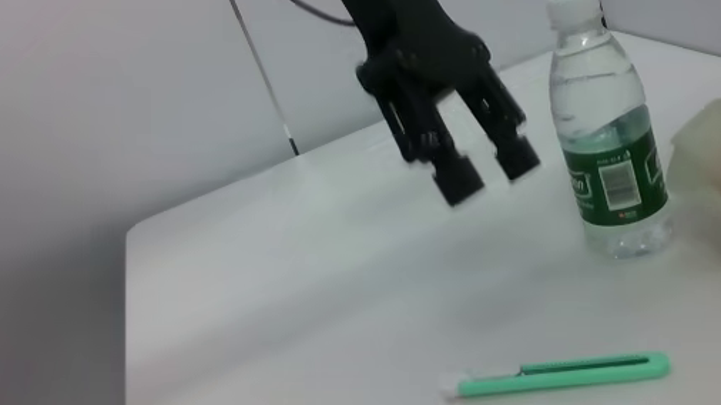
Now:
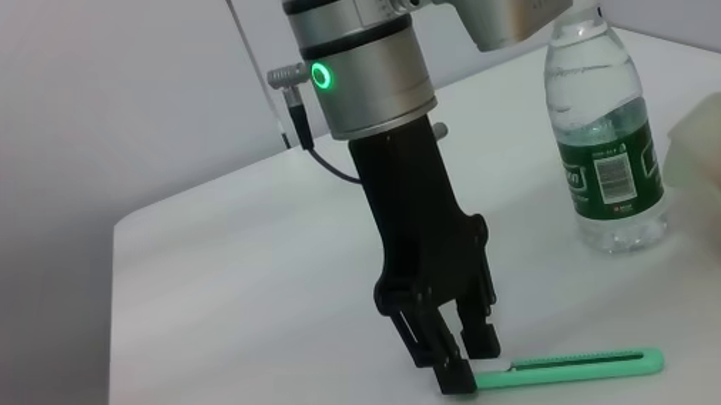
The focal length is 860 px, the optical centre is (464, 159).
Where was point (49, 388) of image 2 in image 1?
[61, 394]
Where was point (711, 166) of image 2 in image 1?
[714, 172]
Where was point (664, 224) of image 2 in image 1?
[669, 230]
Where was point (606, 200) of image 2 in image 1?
[611, 206]
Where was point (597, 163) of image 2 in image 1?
[602, 170]
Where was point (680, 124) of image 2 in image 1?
[683, 131]
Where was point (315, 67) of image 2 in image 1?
moved
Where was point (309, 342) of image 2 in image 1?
[320, 348]
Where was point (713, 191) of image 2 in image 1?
[716, 198]
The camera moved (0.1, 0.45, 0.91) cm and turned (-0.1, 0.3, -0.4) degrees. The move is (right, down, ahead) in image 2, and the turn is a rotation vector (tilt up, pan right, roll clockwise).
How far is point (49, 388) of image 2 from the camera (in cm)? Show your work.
Match in image 1: (61, 394)
Lens distortion: small
With the camera's turn undone = (61, 394) rotated by (0.1, -0.3, 0.4) degrees = (54, 390)
Disparity in x = 54 − 49 = 5 px, too small to triangulate
Estimated depth ≈ 95.5 cm
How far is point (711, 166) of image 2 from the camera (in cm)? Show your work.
Match in image 1: (714, 172)
Lens distortion: small
With the camera's turn undone = (714, 172) rotated by (0.1, -0.3, 0.4) degrees = (709, 172)
Disparity in y = 172 − 166 = 6 px, too small to triangulate
Estimated depth ≈ 56.9 cm
